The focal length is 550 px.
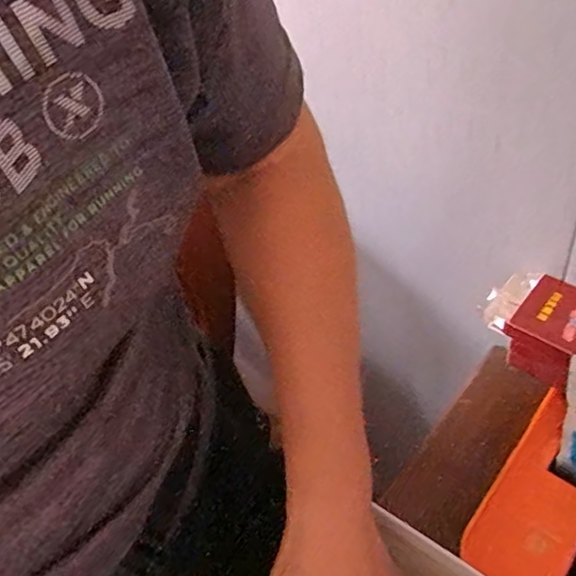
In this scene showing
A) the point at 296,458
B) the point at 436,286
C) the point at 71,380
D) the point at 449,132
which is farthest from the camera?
the point at 436,286

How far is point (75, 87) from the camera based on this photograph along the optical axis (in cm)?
18.5

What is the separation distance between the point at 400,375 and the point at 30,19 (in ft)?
1.992

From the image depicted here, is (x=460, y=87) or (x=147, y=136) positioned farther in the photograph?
(x=460, y=87)

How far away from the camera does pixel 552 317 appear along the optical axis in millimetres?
433

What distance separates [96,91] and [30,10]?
0.095ft

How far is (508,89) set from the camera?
38.9 centimetres

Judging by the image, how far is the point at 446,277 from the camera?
59.3cm

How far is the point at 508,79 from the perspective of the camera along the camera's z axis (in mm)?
383

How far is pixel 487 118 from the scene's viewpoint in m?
0.427

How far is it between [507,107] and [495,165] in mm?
64

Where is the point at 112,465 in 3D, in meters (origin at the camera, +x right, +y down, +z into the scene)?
(-0.080, 0.083, 0.284)

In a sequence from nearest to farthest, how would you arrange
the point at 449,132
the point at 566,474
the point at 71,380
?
1. the point at 71,380
2. the point at 566,474
3. the point at 449,132

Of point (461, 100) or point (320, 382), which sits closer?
point (320, 382)

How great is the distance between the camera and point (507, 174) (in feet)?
1.485

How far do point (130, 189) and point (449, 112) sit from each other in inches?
13.09

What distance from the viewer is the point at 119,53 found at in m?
0.188

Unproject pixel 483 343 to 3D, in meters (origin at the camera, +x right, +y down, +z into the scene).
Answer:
(0.224, 0.062, 0.603)

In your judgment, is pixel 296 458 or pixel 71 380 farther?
pixel 296 458

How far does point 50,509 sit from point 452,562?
243 millimetres

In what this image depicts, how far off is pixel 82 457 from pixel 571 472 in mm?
351

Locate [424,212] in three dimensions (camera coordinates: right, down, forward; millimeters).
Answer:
(145, -80, 561)

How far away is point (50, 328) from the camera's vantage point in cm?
20.9
